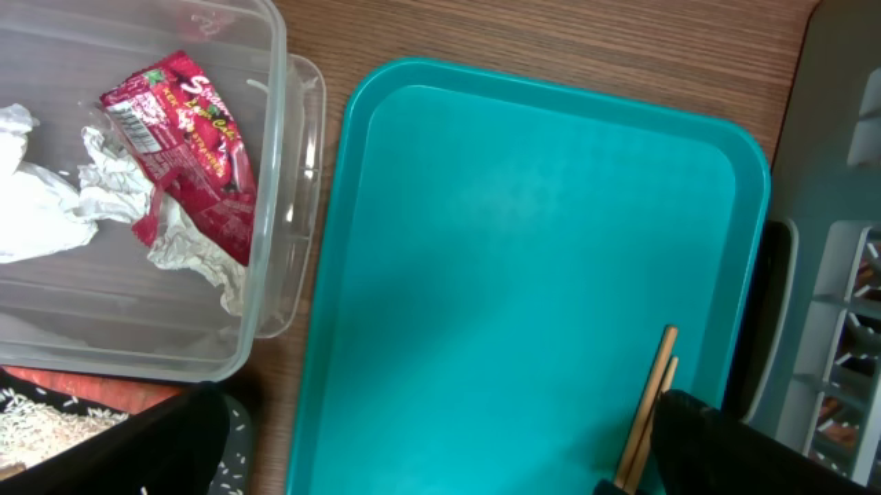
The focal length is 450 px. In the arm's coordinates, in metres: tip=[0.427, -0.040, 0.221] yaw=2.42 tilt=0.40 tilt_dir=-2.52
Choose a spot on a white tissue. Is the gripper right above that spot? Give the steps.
White tissue: at (44, 228)
Going straight down, the gripper lands at: (410, 275)
Gap right in the picture ≈ -0.230 m
Gap up in the picture ≈ 0.032 m
Picture right, in the arm's axes = (cos(yaw), sin(yaw)) = (cos(2.42), sin(2.42)) = (-0.751, 0.661)
Picture up, in the arm's axes = (-sin(yaw), cos(yaw)) = (-0.661, -0.751)
Move = gap right × picture right + gap up × picture up = -0.230 × (-0.751, 0.661) + 0.032 × (-0.661, -0.751) = (0.152, -0.176) m
New position = tip + move = (0.427, -0.040) + (0.152, -0.176) = (0.579, -0.216) m
Distance to move = √(0.152² + (-0.176)²) = 0.233 m
Lined up (within 0.02 m)? 0.233 ≥ 0.02, so no
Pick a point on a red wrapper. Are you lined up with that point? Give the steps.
Red wrapper: at (167, 109)
Going straight down, the gripper lands at: (410, 275)
Gap right in the picture ≈ -0.150 m
Gap up in the picture ≈ 0.105 m
Picture right, in the arm's axes = (cos(yaw), sin(yaw)) = (cos(2.42), sin(2.42)) = (-0.751, 0.661)
Picture up, in the arm's axes = (-sin(yaw), cos(yaw)) = (-0.661, -0.751)
Move = gap right × picture right + gap up × picture up = -0.150 × (-0.751, 0.661) + 0.105 × (-0.661, -0.751) = (0.043, -0.178) m
New position = tip + move = (0.427, -0.040) + (0.043, -0.178) = (0.470, -0.218) m
Distance to move = √(0.043² + (-0.178)²) = 0.183 m
Lined up (within 0.02 m)? 0.183 ≥ 0.02, so no
